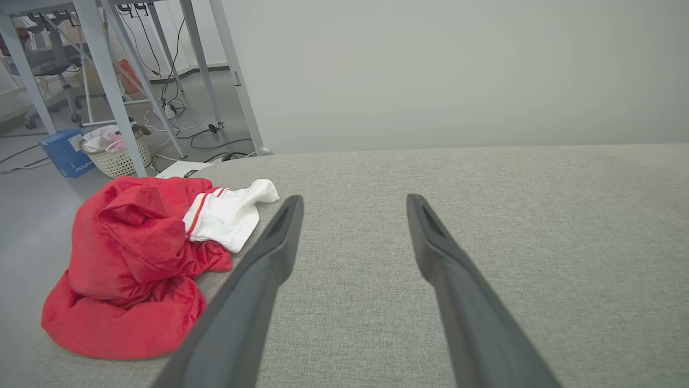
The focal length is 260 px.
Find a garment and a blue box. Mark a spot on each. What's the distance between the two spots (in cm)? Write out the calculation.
Garment: at (125, 302), depth ≈ 23.2 cm
Blue box: at (72, 162), depth ≈ 120.8 cm
Offset in the image plane ≈ 112.5 cm
Depth offset = 120.8 − 23.2 = 97.6 cm
Straight-line distance = √(offset in the image plane² + depth offset²) = √(112.5² + 97.6²) = 148.9 cm
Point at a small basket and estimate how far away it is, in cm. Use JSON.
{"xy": [113, 163], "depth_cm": 113.0}
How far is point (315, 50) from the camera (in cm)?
58.2
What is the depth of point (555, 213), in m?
0.290
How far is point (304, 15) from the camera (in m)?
0.543
